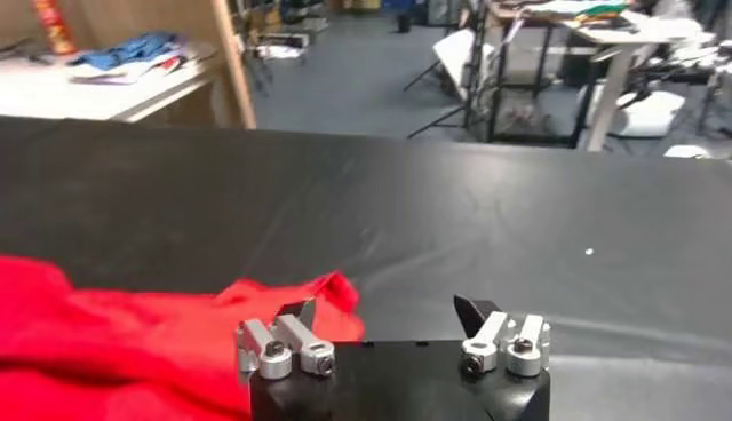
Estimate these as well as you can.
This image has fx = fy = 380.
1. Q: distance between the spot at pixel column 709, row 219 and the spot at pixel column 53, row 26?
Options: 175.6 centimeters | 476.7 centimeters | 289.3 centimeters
175.6 centimeters
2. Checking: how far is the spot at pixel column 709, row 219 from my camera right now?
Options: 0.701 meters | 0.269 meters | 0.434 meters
0.434 meters
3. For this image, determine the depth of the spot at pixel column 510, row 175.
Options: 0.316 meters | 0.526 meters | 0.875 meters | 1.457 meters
0.526 meters
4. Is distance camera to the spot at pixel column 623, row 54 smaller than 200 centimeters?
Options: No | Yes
Yes
